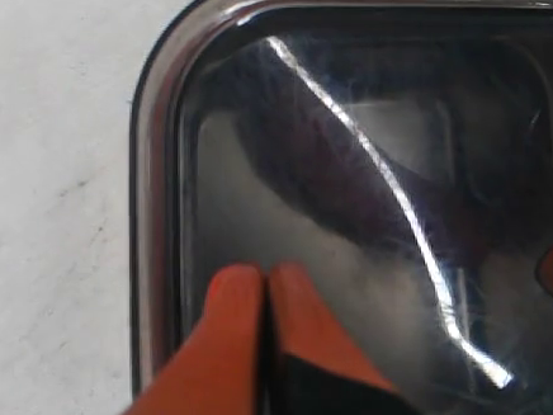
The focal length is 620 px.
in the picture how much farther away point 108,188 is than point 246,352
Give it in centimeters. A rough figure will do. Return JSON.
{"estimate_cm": 12}

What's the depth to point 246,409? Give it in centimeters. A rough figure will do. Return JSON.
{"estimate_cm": 7}

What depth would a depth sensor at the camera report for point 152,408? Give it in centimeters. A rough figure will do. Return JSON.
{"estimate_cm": 7}

